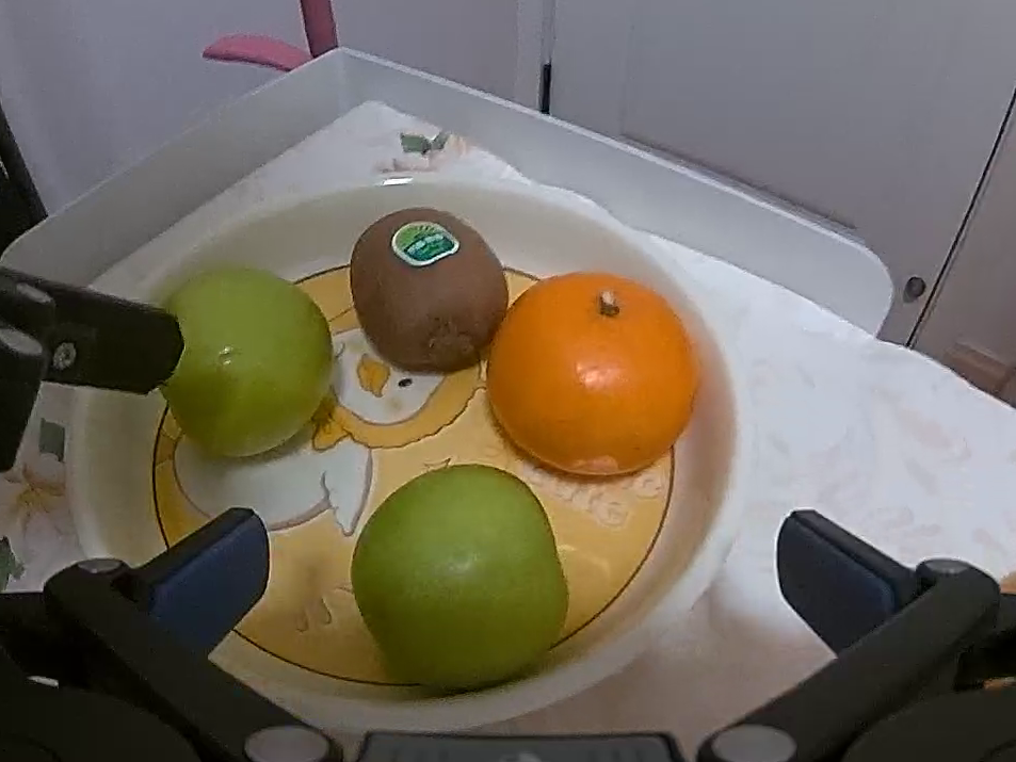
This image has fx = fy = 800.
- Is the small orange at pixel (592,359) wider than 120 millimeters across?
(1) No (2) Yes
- 1
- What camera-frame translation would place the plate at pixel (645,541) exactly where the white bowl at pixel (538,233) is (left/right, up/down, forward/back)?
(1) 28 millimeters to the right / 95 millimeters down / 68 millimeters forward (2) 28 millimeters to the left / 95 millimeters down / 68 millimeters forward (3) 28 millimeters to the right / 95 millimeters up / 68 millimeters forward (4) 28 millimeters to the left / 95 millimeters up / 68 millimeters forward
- 4
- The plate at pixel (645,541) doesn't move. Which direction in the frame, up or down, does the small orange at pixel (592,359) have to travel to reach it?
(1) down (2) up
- 1
